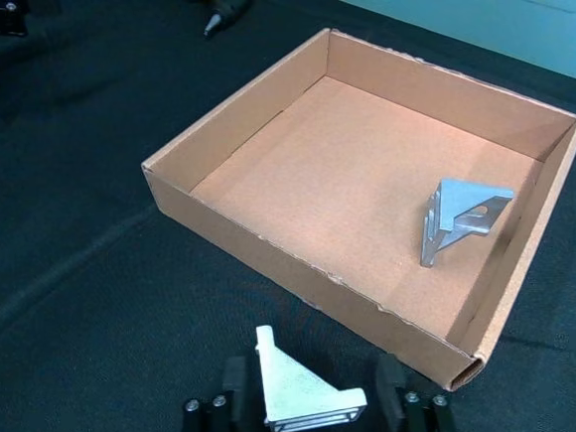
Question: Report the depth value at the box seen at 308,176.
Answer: Approximately 272 mm.

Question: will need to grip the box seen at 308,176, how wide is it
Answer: Approximately 200 mm.

